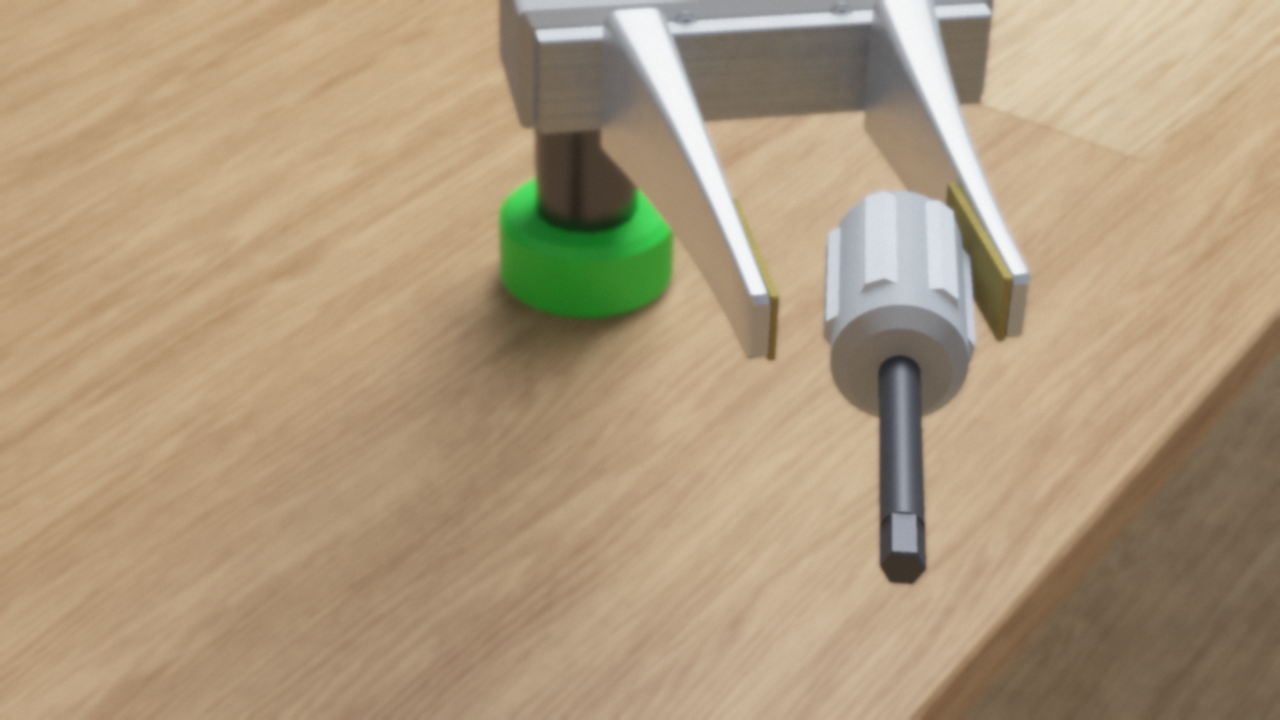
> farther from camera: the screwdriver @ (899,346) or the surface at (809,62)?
The surface at (809,62) is more distant.
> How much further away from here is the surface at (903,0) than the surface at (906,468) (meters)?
Estimated 0.120 m.
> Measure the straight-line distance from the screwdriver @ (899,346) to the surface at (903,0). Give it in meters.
The distance is about 0.119 m.
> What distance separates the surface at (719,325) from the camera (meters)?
I'd estimate 0.994 m.
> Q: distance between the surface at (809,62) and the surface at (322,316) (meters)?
Approximately 0.522 m.
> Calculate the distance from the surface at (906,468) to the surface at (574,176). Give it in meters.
~0.606 m
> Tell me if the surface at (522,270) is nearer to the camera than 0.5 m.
no
